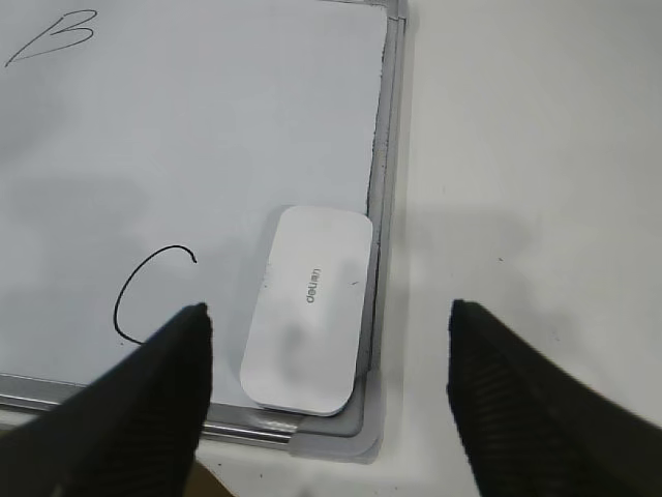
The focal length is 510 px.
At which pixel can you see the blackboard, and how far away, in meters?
[208,155], 0.399 meters

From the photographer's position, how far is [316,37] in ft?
1.61

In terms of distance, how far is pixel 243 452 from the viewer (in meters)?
0.28

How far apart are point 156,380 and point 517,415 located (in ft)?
0.20

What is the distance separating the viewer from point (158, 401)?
87 mm

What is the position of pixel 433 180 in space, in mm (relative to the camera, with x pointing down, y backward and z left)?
(-39, -403, -80)

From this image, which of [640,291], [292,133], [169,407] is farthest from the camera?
[292,133]

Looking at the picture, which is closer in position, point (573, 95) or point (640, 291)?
point (640, 291)

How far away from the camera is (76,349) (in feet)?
1.01

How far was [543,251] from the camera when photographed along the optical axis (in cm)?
36.8

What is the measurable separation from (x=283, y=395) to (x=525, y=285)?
0.19 meters

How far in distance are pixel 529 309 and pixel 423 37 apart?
0.30 meters

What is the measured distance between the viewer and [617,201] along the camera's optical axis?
0.40m

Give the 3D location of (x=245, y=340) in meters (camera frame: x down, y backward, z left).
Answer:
(0.068, -0.312, 0.054)

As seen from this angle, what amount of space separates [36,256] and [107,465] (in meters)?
0.32

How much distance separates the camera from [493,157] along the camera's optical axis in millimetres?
419

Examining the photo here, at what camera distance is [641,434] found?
0.228 feet

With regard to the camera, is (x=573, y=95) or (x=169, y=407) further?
(x=573, y=95)
